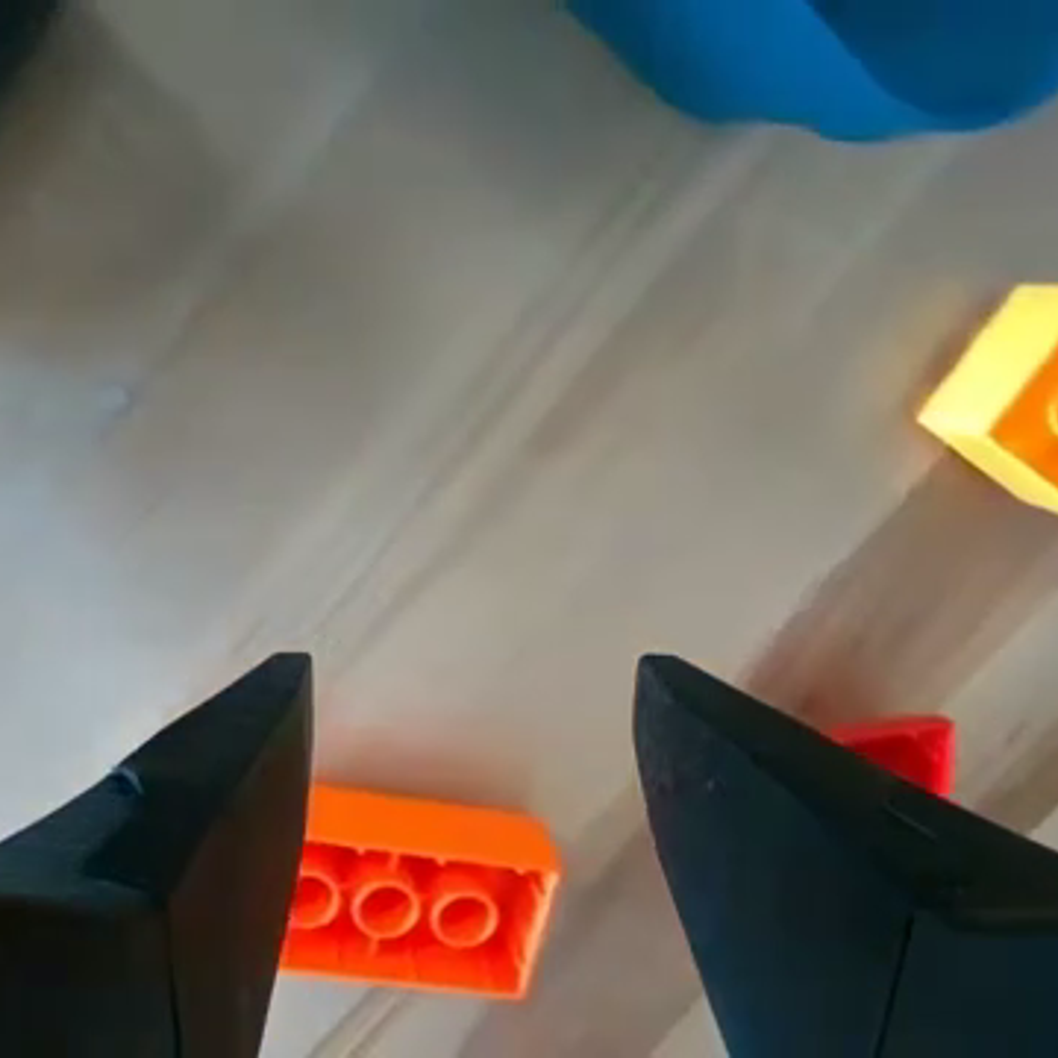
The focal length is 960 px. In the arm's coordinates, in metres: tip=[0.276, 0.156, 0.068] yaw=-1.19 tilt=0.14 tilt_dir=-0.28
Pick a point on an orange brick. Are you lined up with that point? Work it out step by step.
Orange brick: at (412, 889)
Where the gripper would land: (420, 535)
Error right in the picture ~ -0.004 m
Error up in the picture ~ -0.069 m
Picture right, in the arm's axes = (cos(yaw), sin(yaw)) = (cos(-1.19), sin(-1.19)) = (0.372, -0.928)
Picture up, in the arm's axes = (-sin(yaw), cos(yaw)) = (0.928, 0.372)
Move = error right * picture right + error up * picture up = -0.004 * (0.372, -0.928) + (-0.069) * (0.928, 0.372) = (-0.066, -0.022) m
New position = tip + move = (0.276, 0.156) + (-0.066, -0.022) = (0.210, 0.134) m
Distance to move = sqrt((-0.066)**2 + (-0.022)**2) = 0.070 m
Lined up (within 0.02 m)? 0.070 >= 0.02, so no
